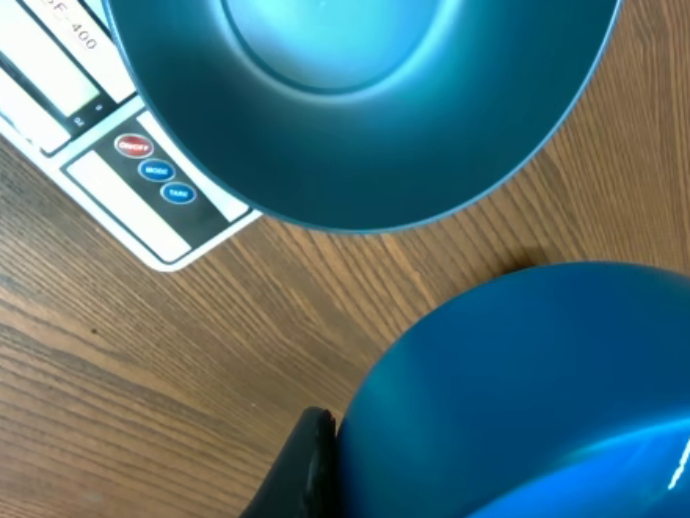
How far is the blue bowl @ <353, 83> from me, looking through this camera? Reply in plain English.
The range from the camera to the blue bowl @ <353, 83> is 221 mm.
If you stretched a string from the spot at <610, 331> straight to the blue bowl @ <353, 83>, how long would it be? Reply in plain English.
Between the spot at <610, 331> and the blue bowl @ <353, 83>, the distance is 179 mm.
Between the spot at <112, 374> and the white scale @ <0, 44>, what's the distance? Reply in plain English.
The distance separating the spot at <112, 374> and the white scale @ <0, 44> is roughly 179 mm.
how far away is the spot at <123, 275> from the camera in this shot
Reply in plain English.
The estimated depth of the spot at <123, 275> from the camera is 269 mm.
